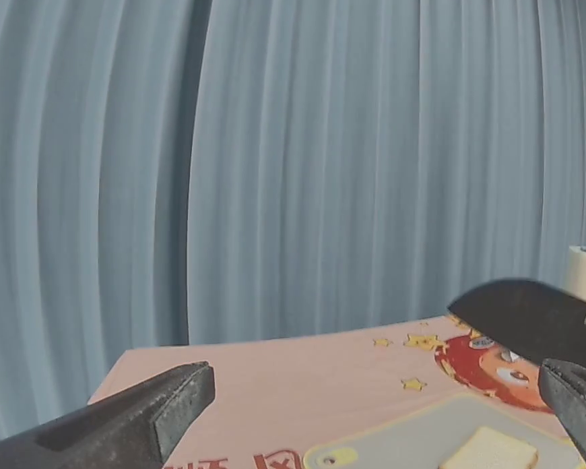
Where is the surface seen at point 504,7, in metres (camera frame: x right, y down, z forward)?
(0.980, -1.093, 1.258)

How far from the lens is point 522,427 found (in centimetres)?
33.7

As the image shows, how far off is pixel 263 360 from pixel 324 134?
78.5 cm

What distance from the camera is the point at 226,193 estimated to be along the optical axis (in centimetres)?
109.0

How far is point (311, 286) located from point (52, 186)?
0.872 meters

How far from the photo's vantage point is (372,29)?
44.55 inches

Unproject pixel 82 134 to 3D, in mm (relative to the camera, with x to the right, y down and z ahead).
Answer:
(-631, -276, 956)

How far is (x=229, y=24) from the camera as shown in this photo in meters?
1.005

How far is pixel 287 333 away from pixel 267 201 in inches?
18.14

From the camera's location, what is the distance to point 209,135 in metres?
1.030

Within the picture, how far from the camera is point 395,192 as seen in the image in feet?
4.063

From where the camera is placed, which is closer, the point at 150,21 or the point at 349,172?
the point at 150,21

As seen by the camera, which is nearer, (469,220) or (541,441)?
(541,441)

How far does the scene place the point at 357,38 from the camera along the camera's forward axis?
1128mm

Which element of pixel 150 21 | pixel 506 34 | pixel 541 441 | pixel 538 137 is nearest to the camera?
pixel 541 441

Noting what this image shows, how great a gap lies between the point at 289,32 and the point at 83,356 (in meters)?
1.246

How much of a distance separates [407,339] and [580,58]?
203.9 cm

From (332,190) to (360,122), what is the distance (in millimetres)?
263

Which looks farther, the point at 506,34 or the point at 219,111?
the point at 506,34

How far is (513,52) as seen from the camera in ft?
4.261

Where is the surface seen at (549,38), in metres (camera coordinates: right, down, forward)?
(1.338, -1.042, 1.358)

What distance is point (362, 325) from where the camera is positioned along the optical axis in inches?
49.28

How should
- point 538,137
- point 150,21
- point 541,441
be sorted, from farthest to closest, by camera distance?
point 538,137 > point 150,21 > point 541,441
